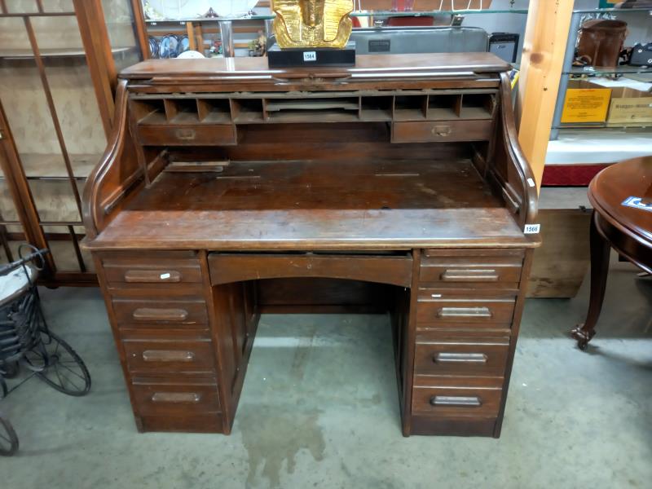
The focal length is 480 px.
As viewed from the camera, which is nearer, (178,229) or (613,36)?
(178,229)

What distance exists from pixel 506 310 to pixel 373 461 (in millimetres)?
707

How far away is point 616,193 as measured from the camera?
169cm

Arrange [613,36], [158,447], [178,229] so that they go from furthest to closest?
1. [613,36]
2. [158,447]
3. [178,229]

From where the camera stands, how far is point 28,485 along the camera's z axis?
162cm

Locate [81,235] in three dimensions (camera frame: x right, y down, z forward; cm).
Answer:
(-128, -5, 252)

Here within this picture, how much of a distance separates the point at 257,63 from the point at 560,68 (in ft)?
3.43

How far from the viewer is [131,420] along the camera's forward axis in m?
1.87

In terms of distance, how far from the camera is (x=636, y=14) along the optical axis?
234 centimetres

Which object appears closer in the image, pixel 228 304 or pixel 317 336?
pixel 228 304

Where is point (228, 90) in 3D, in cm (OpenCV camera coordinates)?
(-32, -50, 158)

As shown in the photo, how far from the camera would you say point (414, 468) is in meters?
1.66

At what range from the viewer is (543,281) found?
246cm

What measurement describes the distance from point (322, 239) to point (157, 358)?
2.40 feet

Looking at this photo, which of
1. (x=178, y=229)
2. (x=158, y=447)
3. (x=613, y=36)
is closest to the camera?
(x=178, y=229)

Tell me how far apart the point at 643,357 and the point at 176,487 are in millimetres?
1999

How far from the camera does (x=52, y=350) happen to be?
2.22 meters

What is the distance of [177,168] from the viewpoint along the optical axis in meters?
1.88

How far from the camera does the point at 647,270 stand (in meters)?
1.51

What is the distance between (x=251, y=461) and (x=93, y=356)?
0.97m

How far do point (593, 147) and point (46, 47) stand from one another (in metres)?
2.55

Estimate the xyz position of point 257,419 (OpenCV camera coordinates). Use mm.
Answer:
(-264, 678, 1865)

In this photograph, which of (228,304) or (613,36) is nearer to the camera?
(228,304)
